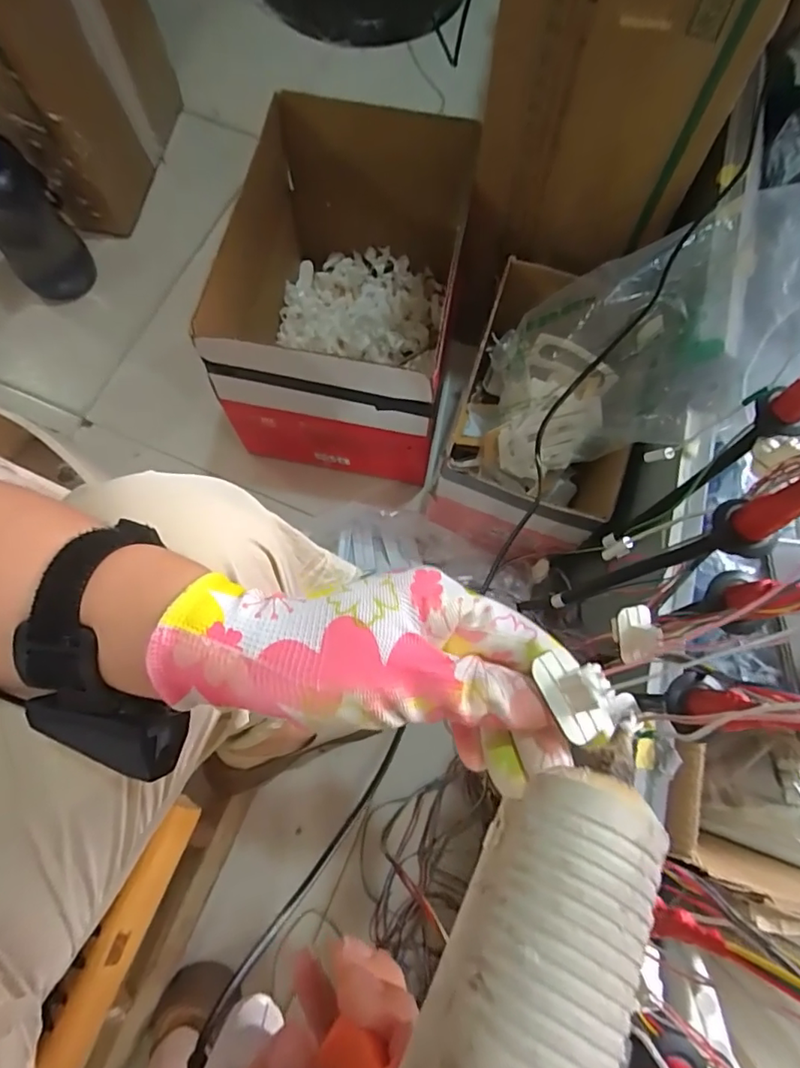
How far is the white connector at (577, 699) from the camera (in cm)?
18.7
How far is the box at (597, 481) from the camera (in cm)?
60.9
